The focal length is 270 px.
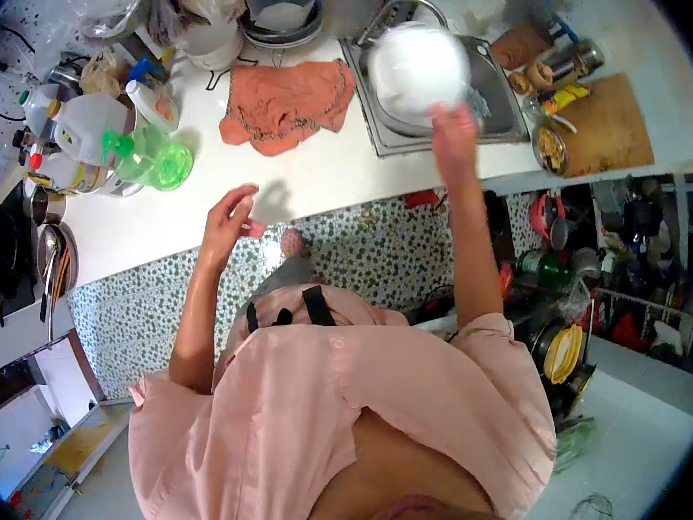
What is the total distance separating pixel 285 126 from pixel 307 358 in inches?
19.50

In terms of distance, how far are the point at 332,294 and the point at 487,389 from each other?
0.936 feet

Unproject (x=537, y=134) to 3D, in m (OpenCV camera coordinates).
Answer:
(0.638, -0.403, 0.638)

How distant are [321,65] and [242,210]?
455mm

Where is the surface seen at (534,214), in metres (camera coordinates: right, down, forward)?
(1.375, -0.320, 1.569)

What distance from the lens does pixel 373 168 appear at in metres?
0.603

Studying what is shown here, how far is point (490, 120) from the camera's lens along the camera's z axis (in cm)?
78.7

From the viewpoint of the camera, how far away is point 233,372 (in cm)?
23.3

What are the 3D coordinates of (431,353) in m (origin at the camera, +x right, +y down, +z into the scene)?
(0.100, 0.109, 0.287)

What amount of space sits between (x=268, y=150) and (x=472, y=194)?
43.7 cm

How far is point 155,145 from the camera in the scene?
412 mm

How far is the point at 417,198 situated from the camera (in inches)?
56.56

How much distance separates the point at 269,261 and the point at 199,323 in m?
1.069

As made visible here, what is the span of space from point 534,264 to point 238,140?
5.701 feet

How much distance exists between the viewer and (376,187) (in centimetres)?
61.5

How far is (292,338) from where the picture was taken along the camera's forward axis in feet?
0.964

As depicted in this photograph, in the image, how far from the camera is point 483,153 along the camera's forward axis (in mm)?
1281

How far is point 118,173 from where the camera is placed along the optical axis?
383 mm
